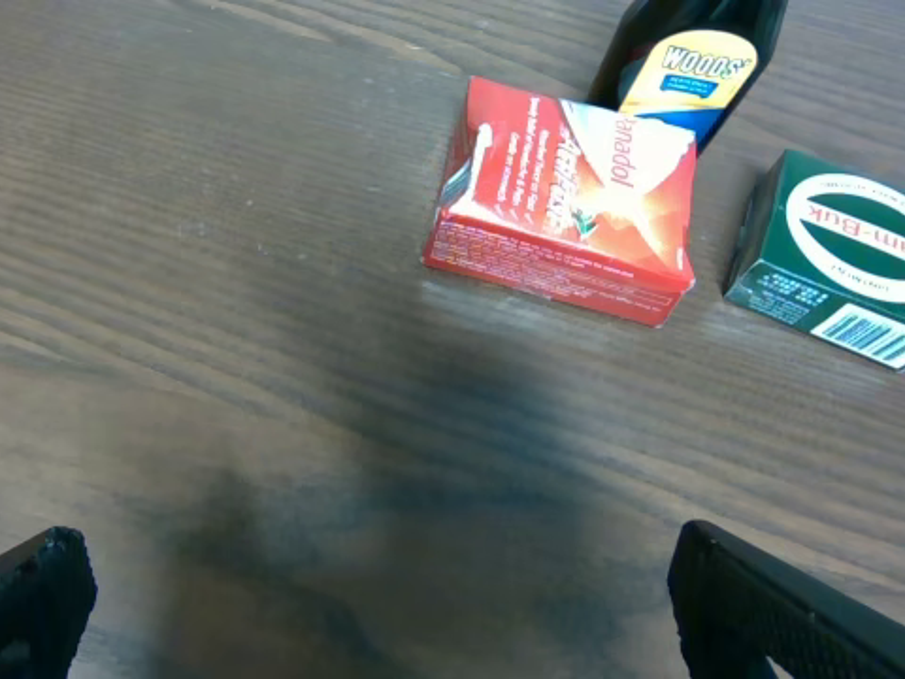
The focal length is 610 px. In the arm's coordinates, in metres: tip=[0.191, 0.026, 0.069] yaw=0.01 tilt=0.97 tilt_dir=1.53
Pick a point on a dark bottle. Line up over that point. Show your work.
Dark bottle: pixel (691, 48)
Where the gripper would land: (337, 612)
Offset right in the image ≈ 0.110 m
Offset up in the image ≈ 0.168 m
Image right, in the arm's axes = (cos(yaw), sin(yaw)) = (cos(0.01), sin(0.01)) = (1.000, 0.010)
Image up, in the arm's axes = (-sin(yaw), cos(yaw)) = (-0.010, 1.000)
Move = offset right × image right + offset up × image up = 0.110 × (1.000, 0.010) + 0.168 × (-0.010, 1.000) = (0.108, 0.169) m
Goal = tip + move = (0.191, 0.026) + (0.108, 0.169) = (0.299, 0.195) m
Distance to move = √(0.108² + 0.169²) = 0.201 m
Lined up before moving (within 0.02 m)? 0.201 ≥ 0.02, so no
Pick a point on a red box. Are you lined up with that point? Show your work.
Red box: pixel (560, 223)
Where the gripper would land: (337, 612)
Offset right in the image ≈ 0.067 m
Offset up in the image ≈ 0.113 m
Image right, in the arm's axes = (cos(yaw), sin(yaw)) = (cos(0.01), sin(0.01)) = (1.000, 0.010)
Image up, in the arm's axes = (-sin(yaw), cos(yaw)) = (-0.010, 1.000)
Move = offset right × image right + offset up × image up = 0.067 × (1.000, 0.010) + 0.113 × (-0.010, 1.000) = (0.066, 0.114) m
Goal = tip + move = (0.191, 0.026) + (0.066, 0.114) = (0.257, 0.140) m
Distance to move = √(0.066² + 0.114²) = 0.132 m
Lined up (within 0.02 m)? 0.132 ≥ 0.02, so no
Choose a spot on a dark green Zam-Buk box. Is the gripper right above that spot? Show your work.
Dark green Zam-Buk box: pixel (845, 253)
Where the gripper would land: (337, 612)
Offset right in the image ≈ 0.169 m
Offset up in the image ≈ 0.112 m
Image right, in the arm's axes = (cos(yaw), sin(yaw)) = (cos(0.01), sin(0.01)) = (1.000, 0.010)
Image up, in the arm's axes = (-sin(yaw), cos(yaw)) = (-0.010, 1.000)
Move = offset right × image right + offset up × image up = 0.169 × (1.000, 0.010) + 0.112 × (-0.010, 1.000) = (0.168, 0.114) m
Goal = tip + move = (0.191, 0.026) + (0.168, 0.114) = (0.359, 0.140) m
Distance to move = √(0.168² + 0.114²) = 0.203 m
Lined up (within 0.02 m)? 0.203 ≥ 0.02, so no
